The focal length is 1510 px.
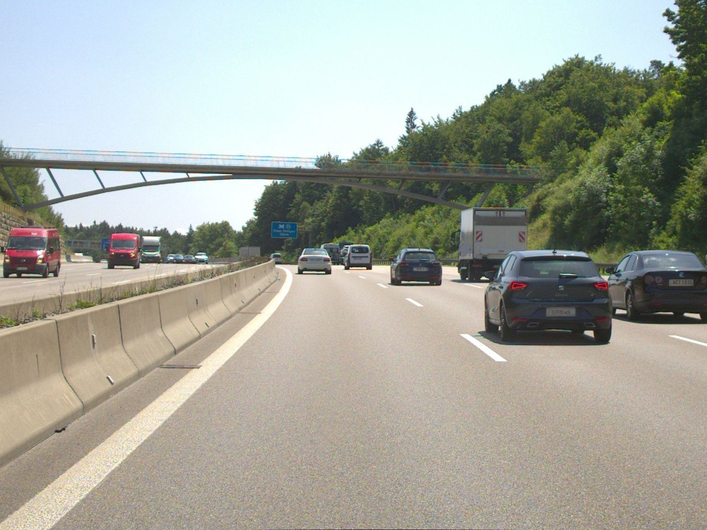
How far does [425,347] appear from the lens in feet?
72.4

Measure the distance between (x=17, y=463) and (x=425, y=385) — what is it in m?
6.89

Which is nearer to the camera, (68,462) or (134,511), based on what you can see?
(134,511)

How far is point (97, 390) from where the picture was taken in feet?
44.9

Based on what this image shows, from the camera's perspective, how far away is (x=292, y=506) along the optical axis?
28.9 ft

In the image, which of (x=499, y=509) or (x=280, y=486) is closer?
(x=499, y=509)

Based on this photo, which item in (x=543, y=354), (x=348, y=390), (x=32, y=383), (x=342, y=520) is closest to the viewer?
(x=342, y=520)

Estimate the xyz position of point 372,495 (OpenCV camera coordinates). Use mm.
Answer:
(115, 1376, 9109)

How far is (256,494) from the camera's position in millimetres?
9239

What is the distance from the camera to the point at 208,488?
9.42 meters

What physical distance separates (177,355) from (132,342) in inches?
99.0

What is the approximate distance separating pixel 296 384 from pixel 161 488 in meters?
6.98

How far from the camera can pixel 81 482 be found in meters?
9.67

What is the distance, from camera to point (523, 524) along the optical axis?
332 inches

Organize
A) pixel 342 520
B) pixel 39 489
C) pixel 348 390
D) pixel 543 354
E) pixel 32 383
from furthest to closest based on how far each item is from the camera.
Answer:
pixel 543 354 > pixel 348 390 > pixel 32 383 > pixel 39 489 > pixel 342 520

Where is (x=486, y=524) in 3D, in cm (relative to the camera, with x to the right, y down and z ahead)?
(73, 141, 830)

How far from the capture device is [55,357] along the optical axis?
1243cm

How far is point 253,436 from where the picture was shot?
11.9 meters

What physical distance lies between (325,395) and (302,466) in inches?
184

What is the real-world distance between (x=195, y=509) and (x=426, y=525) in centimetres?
140

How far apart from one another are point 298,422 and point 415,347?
30.9 feet

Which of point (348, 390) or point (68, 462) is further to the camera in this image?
point (348, 390)

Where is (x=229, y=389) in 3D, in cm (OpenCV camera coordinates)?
(-128, 129, 1572)
